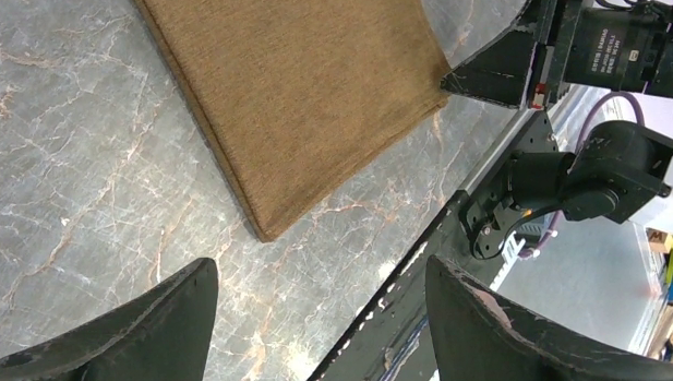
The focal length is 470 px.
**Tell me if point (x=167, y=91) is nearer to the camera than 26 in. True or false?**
true

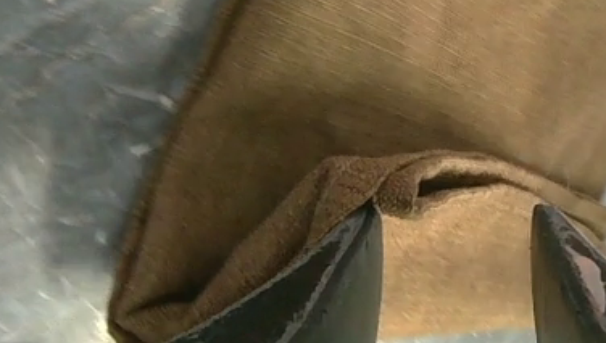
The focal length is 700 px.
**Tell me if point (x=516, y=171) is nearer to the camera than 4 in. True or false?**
false

